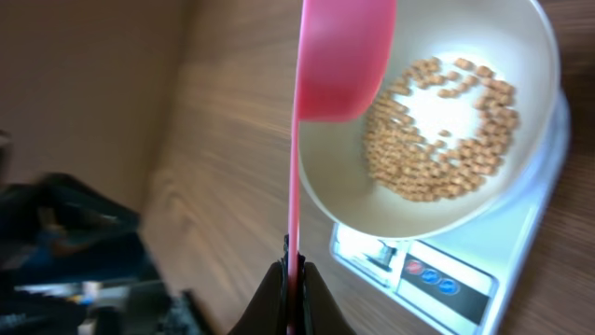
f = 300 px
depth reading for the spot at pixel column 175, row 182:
73.6 centimeters
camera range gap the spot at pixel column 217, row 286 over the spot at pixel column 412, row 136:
29.5 centimeters
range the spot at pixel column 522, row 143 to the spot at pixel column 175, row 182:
70.6 centimeters
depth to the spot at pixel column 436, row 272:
23.4 centimeters
